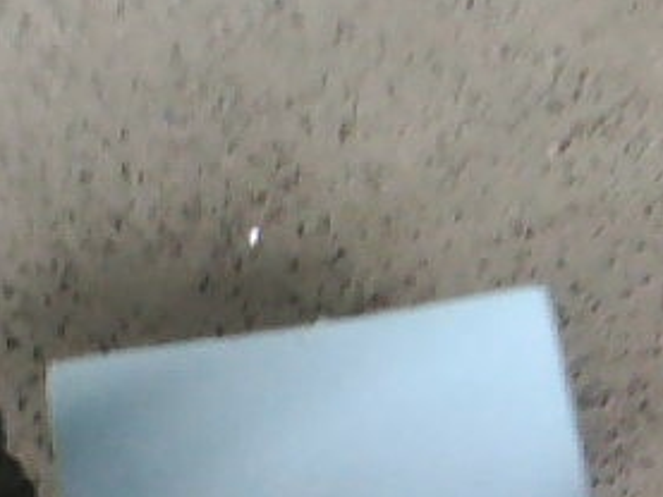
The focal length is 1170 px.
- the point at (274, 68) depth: 266 millimeters
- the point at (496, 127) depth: 269 millimeters
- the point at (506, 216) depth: 265 millimeters
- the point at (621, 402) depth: 259 millimeters
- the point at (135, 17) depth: 265 millimeters
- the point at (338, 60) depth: 268 millimeters
